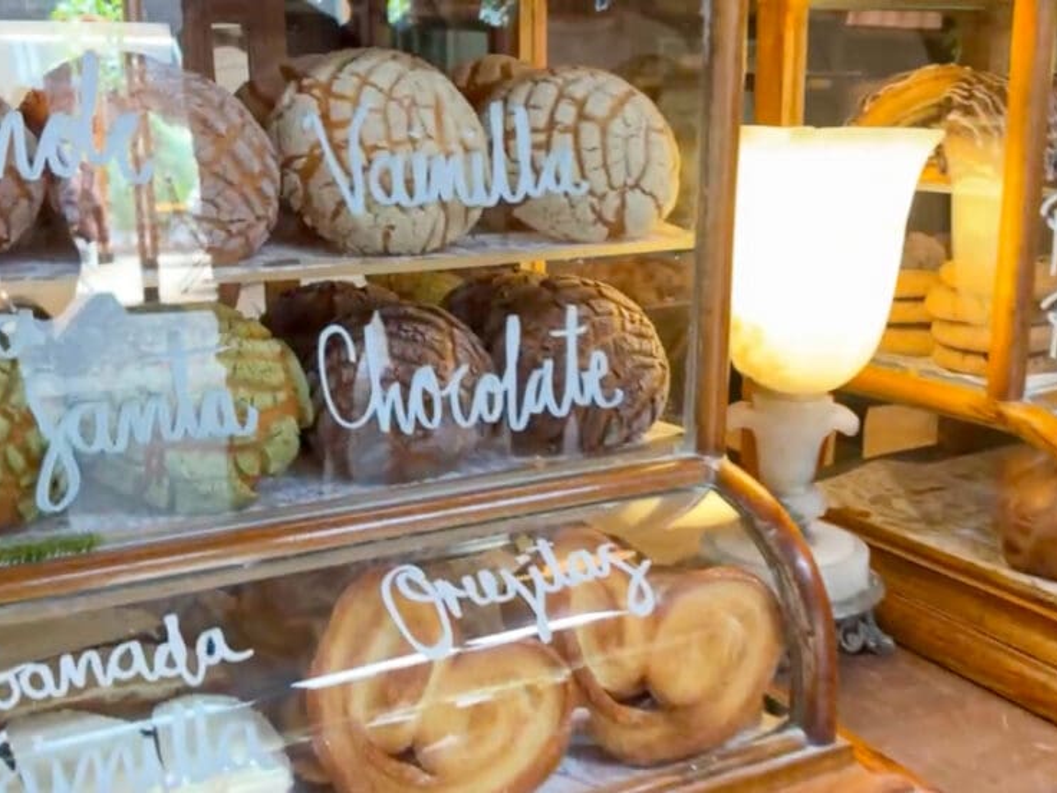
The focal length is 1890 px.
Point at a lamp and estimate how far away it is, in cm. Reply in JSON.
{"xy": [816, 308], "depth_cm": 111.1}
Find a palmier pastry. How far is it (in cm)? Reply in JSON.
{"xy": [665, 655], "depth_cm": 98.7}
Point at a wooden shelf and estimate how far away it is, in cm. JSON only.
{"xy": [187, 267], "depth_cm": 88.0}
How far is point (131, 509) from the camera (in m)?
0.90
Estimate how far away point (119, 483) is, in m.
0.89
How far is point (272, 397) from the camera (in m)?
0.92
